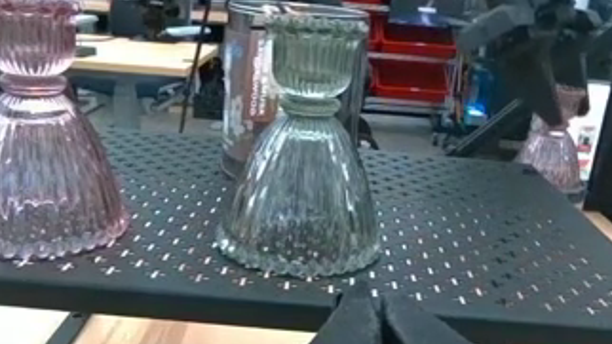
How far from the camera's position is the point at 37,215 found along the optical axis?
222 millimetres

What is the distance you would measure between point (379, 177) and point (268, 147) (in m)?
0.120

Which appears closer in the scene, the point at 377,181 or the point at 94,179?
the point at 94,179

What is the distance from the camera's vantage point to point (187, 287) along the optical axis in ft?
0.697

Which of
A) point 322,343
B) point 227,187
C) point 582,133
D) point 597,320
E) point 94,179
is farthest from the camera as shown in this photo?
point 582,133

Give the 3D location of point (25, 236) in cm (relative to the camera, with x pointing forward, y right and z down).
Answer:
(22.1, -10.0, 2.3)

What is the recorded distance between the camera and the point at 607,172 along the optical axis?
729mm

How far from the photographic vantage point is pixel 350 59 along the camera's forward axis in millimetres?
228

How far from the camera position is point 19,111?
22.9 cm

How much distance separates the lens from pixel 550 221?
302mm

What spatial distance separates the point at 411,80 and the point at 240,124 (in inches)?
166.08

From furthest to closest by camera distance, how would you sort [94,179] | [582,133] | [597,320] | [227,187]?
[582,133], [227,187], [94,179], [597,320]

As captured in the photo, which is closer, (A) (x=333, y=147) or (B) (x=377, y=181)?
(A) (x=333, y=147)

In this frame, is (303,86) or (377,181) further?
(377,181)

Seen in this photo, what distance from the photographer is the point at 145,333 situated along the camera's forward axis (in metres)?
0.421

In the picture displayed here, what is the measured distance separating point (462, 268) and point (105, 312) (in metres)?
0.135

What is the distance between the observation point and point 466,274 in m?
0.238

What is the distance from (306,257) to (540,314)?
8.6cm

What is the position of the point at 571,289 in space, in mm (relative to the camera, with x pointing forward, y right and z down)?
(231, 103, 45)

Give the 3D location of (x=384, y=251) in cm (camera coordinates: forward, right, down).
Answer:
(25.3, 3.3, 3.3)

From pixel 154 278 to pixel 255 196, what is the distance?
4.8 cm

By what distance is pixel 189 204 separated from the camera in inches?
11.32

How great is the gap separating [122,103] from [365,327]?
2397 millimetres
